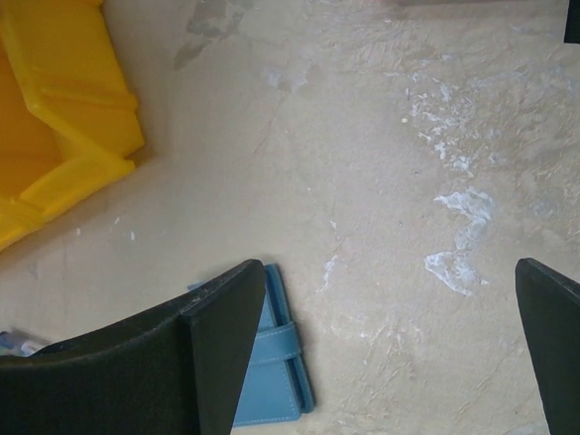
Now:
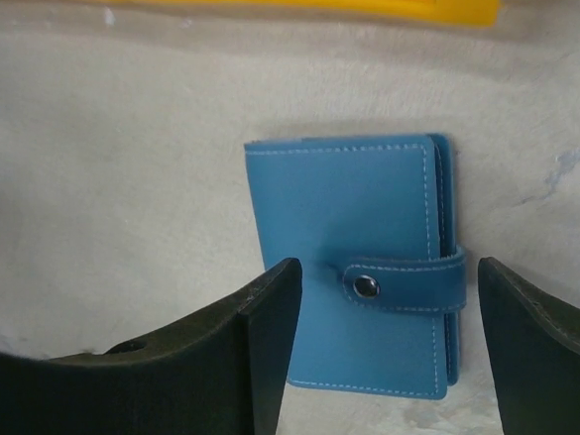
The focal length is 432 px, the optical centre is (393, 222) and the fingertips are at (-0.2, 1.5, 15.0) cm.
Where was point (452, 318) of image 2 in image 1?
[298, 365]
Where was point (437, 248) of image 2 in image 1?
[274, 321]
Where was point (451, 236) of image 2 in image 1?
[286, 315]
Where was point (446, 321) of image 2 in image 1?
[291, 365]
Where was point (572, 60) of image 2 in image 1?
[316, 218]
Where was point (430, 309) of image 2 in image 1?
[278, 358]
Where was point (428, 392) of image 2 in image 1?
[291, 415]
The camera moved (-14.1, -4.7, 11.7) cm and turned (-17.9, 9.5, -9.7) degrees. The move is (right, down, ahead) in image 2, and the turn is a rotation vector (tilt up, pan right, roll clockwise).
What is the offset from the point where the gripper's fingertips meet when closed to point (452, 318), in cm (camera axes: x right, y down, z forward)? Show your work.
Match in image 1: (298, 365)
Lens distortion: small
Without the rotation = (298, 365) rotated by (17.9, -9.5, 9.7) degrees = (214, 205)
Disparity in x = 214 - 452 = -238 px
Pixels from centre = 214 - 393 = -179 px
Depth = (focal length × move right - pixels from centre × move ahead) / disparity = (432 × (-14.1) - (-179) × 11.7) / (-238) = (-6091.2 - (-2094.3)) / (-238) = -3996.9 / (-238) = 16.8 cm
Right of the camera = (x - centre x) × depth / focal length = (452 - 393) × 16.8 / 432 = 2.3 cm
Down from the camera = (y - centre y) × depth / focal length = (318 - 222) × 16.8 / 432 = 3.7 cm
From the fingertips = (right, down, depth) - fingertips = (2.3, 3.7, 16.8) - (-0.2, 1.5, 15.0) = (2.5, 2.2, 1.8) cm
Between the fingers? no
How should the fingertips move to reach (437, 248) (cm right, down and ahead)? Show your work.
Match in image 1: (274, 321)
Lens distortion: small
Without the rotation = (274, 321) rotated by (17.9, -9.5, 9.7) degrees = (190, 158)
Disparity in x = 190 - 437 = -247 px
Pixels from centre = 190 - 393 = -203 px
Depth = (focal length × move right - pixels from centre × move ahead) / disparity = (432 × (-14.1) - (-203) × 11.7) / (-247) = (-6091.2 - (-2375.1)) / (-247) = -3716.1 / (-247) = 15.0 cm
Right of the camera = (x - centre x) × depth / focal length = (437 - 393) × 15.0 / 432 = 1.5 cm
Down from the camera = (y - centre y) × depth / focal length = (248 - 222) × 15.0 / 432 = 0.9 cm
From the fingertips = (right, down, depth) - fingertips = (1.5, 0.9, 15.0) - (-0.2, 1.5, 15.0) = (1.7, -0.6, 0.0) cm
Between the fingers? maybe
